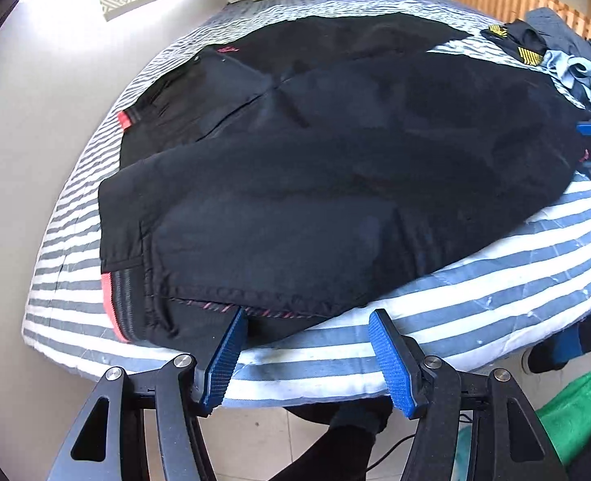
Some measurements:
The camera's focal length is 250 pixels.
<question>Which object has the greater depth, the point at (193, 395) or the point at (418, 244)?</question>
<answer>the point at (418, 244)</answer>
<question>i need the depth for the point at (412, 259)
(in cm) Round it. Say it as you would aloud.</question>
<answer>thirteen centimetres</answer>
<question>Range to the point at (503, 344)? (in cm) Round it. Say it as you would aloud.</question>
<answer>ten centimetres</answer>
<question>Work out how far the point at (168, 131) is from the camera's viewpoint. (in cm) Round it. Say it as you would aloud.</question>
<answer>twenty-five centimetres</answer>
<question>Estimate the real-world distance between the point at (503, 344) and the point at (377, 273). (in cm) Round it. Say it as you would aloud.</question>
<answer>nine centimetres</answer>
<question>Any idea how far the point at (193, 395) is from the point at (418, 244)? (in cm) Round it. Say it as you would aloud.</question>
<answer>thirteen centimetres</answer>
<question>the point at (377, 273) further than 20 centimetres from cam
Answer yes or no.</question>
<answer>no</answer>
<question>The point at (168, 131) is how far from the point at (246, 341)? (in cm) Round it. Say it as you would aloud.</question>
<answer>twenty-five centimetres</answer>
